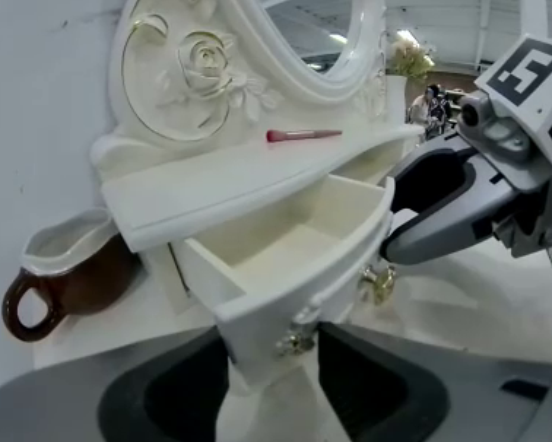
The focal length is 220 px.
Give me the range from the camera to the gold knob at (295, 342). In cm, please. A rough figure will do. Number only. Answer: 9
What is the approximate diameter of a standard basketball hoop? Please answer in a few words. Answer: About 46 centimetres
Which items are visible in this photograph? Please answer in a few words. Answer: Drawer, mirror, brush, pitcher, flowers, robotic grippers
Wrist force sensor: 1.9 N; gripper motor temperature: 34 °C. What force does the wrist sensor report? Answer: The wrist sensor reports a force of 1.9 N.
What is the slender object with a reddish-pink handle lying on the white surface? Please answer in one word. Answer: Brush
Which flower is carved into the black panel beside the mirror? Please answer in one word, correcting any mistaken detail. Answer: White
